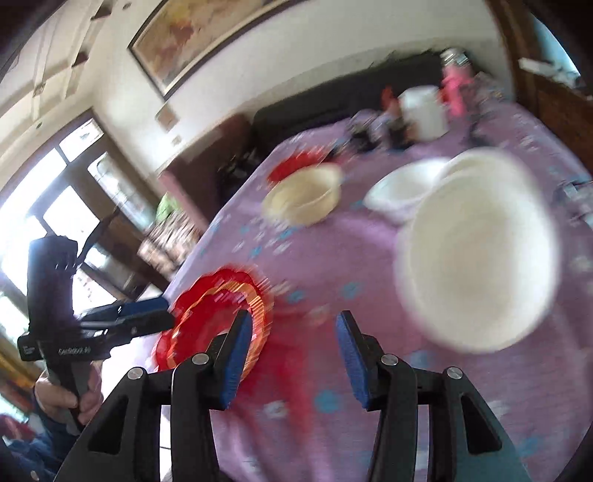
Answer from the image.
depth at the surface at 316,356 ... 21.9 centimetres.
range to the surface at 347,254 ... 29.5 centimetres.
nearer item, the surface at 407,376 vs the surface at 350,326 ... The surface at 407,376.
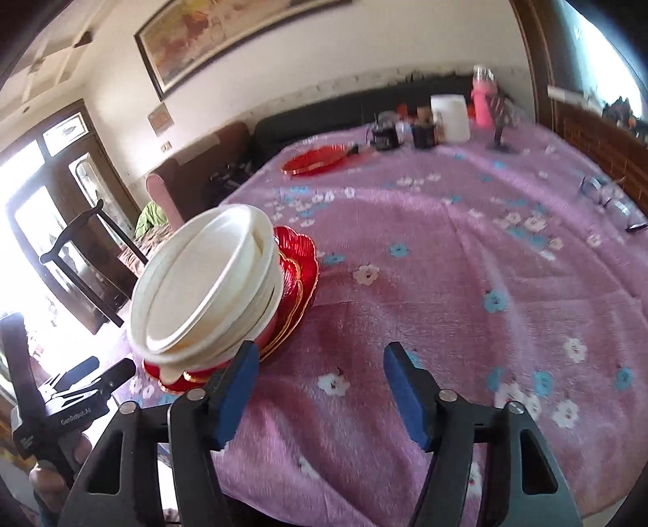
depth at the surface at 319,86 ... 141.2 centimetres.
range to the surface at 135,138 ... 192.2 centimetres.
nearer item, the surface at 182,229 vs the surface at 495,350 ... The surface at 495,350.
